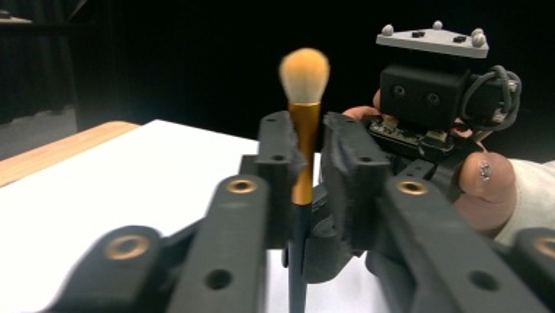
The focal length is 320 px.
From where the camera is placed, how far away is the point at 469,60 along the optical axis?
166 millimetres

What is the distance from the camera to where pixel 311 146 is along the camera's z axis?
0.366 feet

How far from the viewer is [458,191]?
0.529 ft

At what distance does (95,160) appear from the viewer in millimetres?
436

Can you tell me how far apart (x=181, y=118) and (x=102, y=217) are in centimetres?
102.6

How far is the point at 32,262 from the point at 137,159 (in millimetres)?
203

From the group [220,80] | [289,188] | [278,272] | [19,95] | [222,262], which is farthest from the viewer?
[19,95]

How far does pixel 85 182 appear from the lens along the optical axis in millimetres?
387

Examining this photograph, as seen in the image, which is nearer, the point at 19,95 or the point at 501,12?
the point at 501,12

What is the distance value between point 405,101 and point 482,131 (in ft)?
0.162

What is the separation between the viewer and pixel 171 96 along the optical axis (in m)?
1.305

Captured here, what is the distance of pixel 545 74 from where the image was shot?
0.729 m

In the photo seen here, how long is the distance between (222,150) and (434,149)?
14.94 inches

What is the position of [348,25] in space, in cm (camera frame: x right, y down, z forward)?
(20.8, -38.2, 90.9)

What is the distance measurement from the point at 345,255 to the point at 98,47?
142.8 cm

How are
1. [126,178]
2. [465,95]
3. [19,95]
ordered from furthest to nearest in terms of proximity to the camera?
1. [19,95]
2. [126,178]
3. [465,95]

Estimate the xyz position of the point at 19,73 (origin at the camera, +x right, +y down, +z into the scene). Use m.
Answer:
(-1.601, -0.516, 1.984)

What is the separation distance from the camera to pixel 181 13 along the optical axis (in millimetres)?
1186

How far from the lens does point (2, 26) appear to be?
96.8cm

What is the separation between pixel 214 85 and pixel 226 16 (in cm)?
24.4

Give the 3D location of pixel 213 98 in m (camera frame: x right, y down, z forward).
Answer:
(-0.243, -0.222, 1.207)

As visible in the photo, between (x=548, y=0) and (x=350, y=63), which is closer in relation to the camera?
(x=548, y=0)

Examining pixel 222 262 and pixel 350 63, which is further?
pixel 350 63
